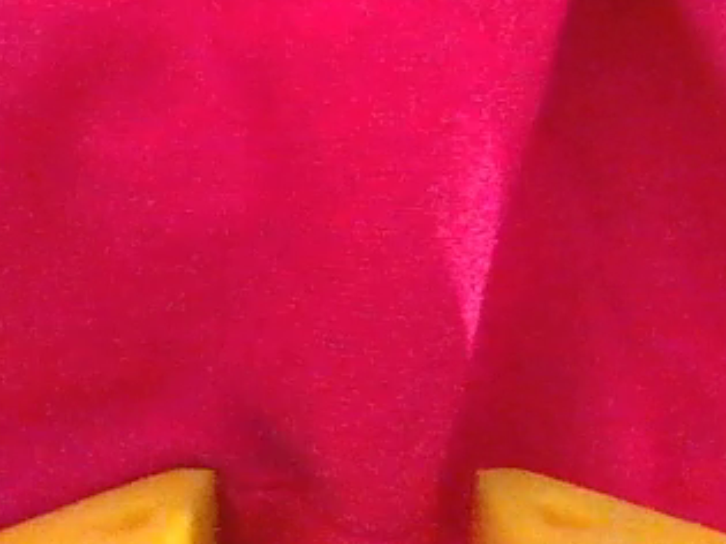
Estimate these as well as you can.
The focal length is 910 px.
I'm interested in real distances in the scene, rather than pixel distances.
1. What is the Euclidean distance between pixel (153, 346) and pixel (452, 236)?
Around 31 mm, point to point.
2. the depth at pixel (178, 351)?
The depth is 89 mm.
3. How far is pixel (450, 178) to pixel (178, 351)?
I get 31 mm.
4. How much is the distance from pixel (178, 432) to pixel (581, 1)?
Around 59 mm, point to point.
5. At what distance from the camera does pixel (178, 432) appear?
Estimated at 91 mm.
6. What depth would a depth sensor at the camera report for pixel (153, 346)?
Maybe 89 mm.
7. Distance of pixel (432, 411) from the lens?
Around 91 mm.
